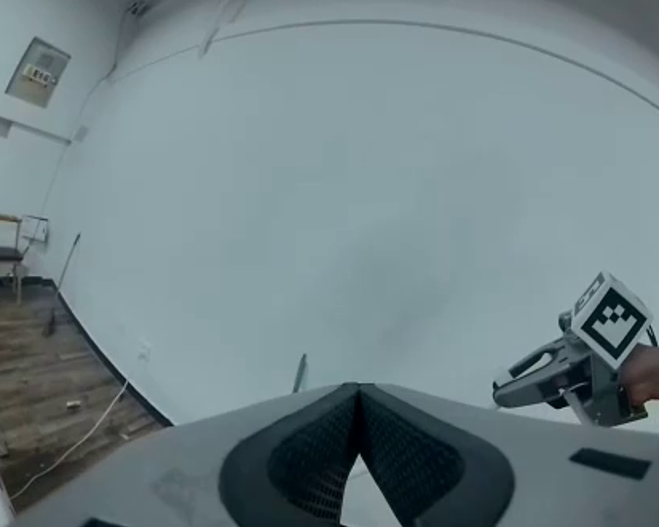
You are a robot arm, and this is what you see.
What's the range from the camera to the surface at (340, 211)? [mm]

About 765 mm

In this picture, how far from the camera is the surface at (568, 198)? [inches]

About 20.9 in

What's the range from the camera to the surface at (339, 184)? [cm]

About 77.2 cm

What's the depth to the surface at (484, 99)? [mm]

About 627 mm

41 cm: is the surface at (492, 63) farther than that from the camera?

Yes

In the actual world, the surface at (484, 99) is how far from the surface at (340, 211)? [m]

About 0.633 m

